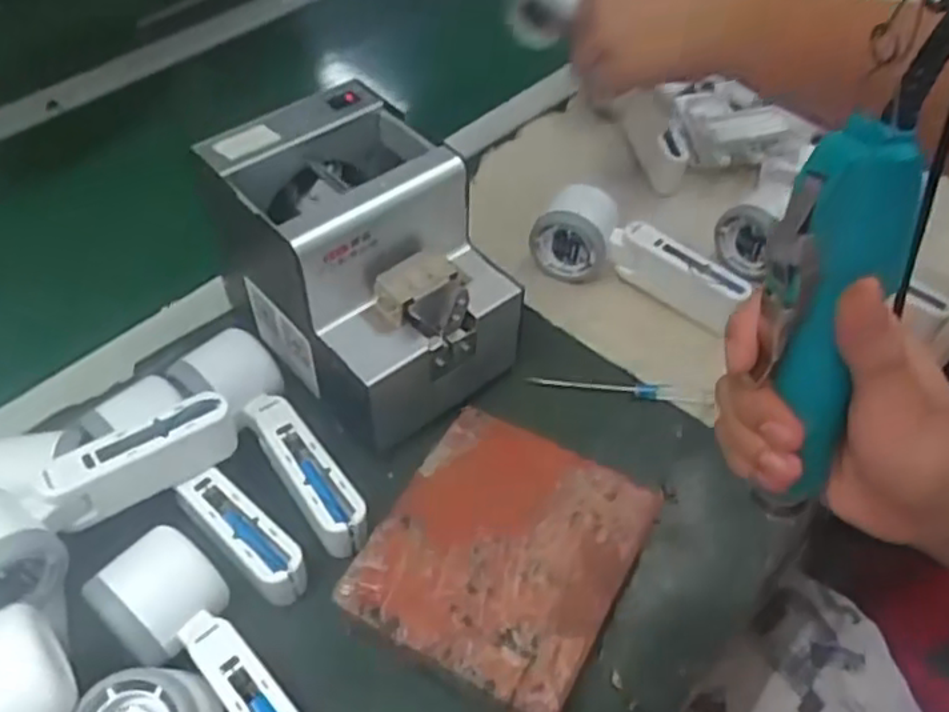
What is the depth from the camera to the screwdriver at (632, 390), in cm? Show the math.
Opposite edges: (527, 379), (713, 398)
Real size parallel to the image plane ≈ 13.0 cm
Size in pixels = √((713 − 527)² + (398 − 379)²) = 187 px
Focal length ≈ 810 px
Distance = focal length × real size / size in pixels = 810 × 13.0 / 187 = 56.3 cm
